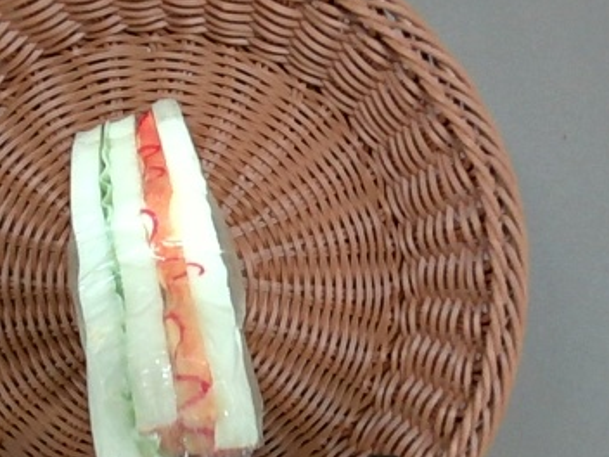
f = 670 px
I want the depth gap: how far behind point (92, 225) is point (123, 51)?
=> 64 mm
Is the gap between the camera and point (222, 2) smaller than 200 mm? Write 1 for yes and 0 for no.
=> 0
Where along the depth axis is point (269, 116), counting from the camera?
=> 299 mm
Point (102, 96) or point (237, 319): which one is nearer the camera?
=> Point (237, 319)
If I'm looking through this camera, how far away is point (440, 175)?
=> 285 mm
